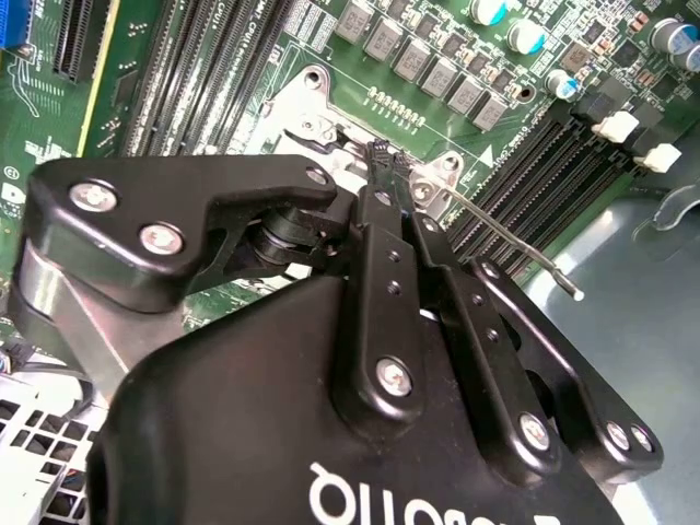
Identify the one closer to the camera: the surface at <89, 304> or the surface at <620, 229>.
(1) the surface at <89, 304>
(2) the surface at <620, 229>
(1)
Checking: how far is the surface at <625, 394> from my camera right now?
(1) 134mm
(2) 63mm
(1)
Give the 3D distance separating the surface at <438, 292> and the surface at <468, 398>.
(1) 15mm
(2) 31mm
(2)
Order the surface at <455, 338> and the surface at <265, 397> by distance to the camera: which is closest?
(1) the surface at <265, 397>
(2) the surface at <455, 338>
(1)
